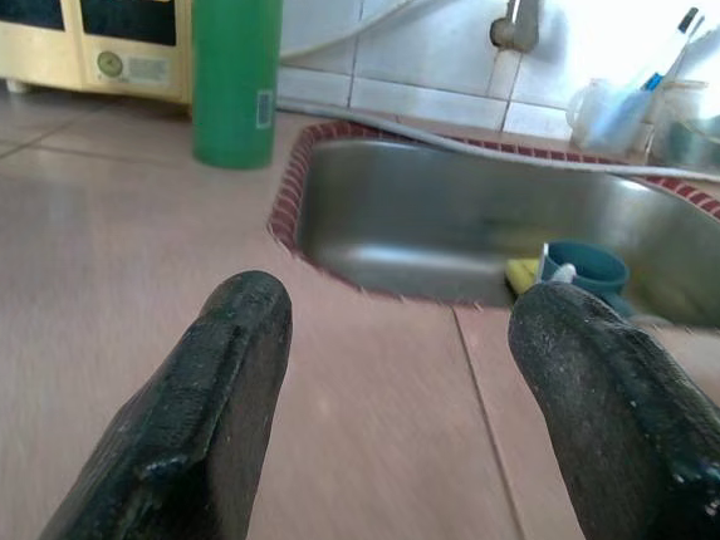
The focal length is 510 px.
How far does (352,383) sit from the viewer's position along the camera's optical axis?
0.195 meters

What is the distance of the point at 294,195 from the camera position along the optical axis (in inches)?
13.83

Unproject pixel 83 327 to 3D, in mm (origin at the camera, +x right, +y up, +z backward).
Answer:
(-109, -22, -200)

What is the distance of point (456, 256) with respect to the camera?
598 millimetres

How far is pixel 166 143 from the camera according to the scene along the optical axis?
1.277ft

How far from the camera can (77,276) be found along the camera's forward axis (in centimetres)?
22.9

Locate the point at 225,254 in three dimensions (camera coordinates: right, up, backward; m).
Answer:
(-0.070, 0.009, -0.264)

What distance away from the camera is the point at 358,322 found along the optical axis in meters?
0.230

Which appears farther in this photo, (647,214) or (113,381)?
(647,214)

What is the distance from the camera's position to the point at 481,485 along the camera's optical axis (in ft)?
0.535

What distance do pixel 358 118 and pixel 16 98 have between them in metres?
0.307

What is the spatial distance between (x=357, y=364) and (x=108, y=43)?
0.345m

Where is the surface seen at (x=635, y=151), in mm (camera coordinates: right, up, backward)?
(321, 139, -583)

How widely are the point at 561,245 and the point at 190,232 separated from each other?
37.5 centimetres

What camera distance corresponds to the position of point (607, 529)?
70mm

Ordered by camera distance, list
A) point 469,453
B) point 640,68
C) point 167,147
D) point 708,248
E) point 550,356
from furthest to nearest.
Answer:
point 640,68
point 708,248
point 167,147
point 469,453
point 550,356

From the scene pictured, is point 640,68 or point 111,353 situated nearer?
point 111,353

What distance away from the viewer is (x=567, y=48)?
57.5 cm

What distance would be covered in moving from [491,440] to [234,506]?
13.1 centimetres

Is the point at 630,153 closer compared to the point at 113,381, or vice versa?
the point at 113,381

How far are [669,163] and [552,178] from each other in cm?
13.0

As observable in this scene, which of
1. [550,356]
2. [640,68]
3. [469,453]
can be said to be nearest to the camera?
[550,356]

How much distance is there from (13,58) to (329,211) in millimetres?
295
